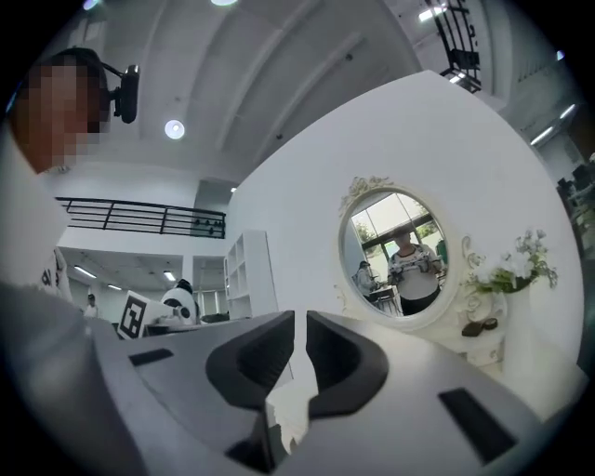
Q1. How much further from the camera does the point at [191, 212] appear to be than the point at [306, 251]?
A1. By about 2.09 m.

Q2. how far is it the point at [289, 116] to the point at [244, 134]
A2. It comes to 1.45 m.

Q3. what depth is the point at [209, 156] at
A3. The camera is 3.50 m from the point at [209, 156].

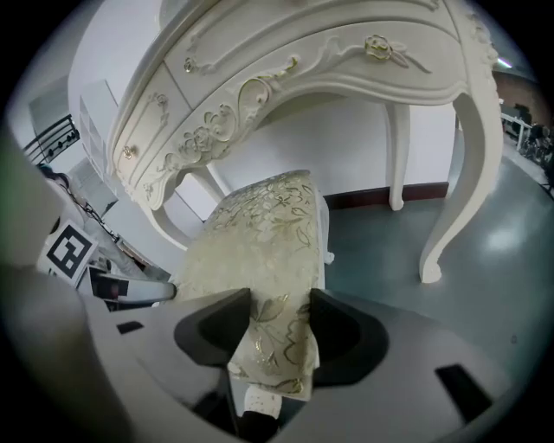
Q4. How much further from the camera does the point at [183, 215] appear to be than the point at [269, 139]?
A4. By about 0.56 m.

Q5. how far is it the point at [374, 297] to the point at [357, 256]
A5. It comes to 0.18 m.

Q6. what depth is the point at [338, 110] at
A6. The camera is 0.38 m from the point at [338, 110].

